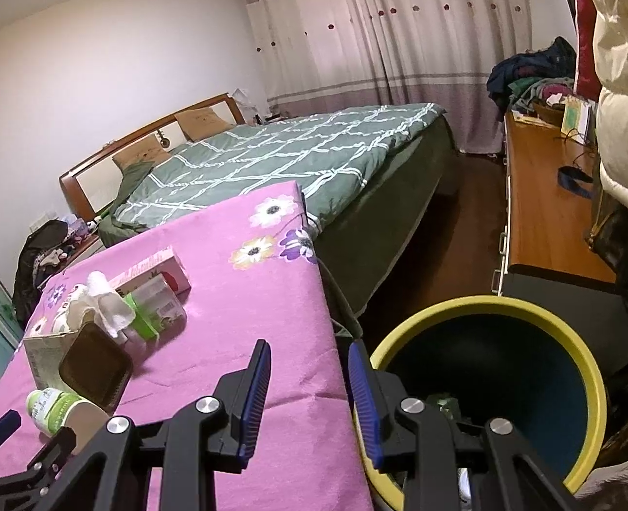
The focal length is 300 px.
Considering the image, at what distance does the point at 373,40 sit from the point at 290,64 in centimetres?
100.5

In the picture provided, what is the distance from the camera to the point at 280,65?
2918mm

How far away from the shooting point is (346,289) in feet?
2.853

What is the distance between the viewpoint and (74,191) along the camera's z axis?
1.723 meters

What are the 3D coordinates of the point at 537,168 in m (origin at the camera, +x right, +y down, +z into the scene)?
(0.736, -0.299, 0.754)

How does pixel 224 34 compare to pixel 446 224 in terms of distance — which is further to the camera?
pixel 224 34

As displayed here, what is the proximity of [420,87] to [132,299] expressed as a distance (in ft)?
9.392

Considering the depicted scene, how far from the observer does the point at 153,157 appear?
6.807 ft

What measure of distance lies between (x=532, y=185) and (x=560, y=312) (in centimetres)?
41.9

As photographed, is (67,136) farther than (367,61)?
No

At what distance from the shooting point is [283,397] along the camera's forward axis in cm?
19.5

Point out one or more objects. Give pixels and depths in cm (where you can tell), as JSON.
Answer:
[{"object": "green-quilted bed", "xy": [287, 157]}, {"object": "yellow-rimmed trash bin", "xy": [589, 386]}, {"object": "wooden desk", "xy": [540, 210], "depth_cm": 57.6}]

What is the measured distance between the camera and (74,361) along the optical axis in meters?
0.193

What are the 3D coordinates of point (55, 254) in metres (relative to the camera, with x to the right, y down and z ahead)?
(-1.717, -0.046, 1.442)

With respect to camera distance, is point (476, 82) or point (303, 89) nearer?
point (476, 82)

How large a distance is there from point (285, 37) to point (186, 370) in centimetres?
351.9

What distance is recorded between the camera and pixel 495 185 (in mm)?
1944

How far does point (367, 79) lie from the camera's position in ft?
8.465
